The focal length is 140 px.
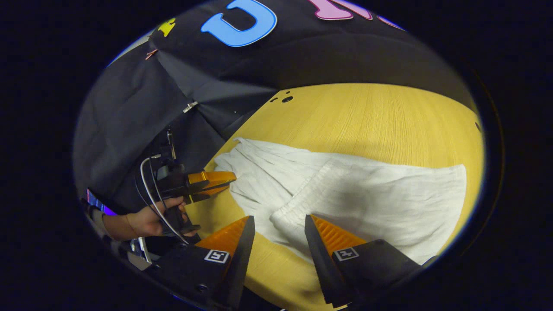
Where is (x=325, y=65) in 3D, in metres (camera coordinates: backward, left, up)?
(-0.379, -0.181, 0.392)

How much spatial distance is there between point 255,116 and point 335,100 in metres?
0.389

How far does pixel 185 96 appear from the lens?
66.2 centimetres

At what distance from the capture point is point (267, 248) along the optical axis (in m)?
0.193

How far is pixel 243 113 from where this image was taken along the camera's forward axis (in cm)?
89.2

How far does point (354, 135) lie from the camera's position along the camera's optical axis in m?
0.267

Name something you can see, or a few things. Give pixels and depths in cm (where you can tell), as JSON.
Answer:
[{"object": "cuffs", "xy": [229, 160]}, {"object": "elastic waist", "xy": [302, 190]}, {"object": "yellow wooden table", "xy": [380, 116], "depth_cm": 25.6}, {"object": "white trousers", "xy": [345, 190]}]

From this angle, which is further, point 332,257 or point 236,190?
point 236,190

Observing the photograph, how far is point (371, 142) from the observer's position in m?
0.234

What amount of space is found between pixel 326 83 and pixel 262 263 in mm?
700

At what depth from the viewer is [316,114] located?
390 mm

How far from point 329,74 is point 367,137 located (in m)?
0.371

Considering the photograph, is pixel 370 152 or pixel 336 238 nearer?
pixel 336 238

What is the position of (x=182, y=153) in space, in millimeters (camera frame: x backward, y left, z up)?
(-820, 669, 47)

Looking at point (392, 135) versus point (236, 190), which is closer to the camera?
point (392, 135)

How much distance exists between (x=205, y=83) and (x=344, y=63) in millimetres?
736

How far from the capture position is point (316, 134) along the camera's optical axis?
33.5cm

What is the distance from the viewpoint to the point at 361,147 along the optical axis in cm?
24.2
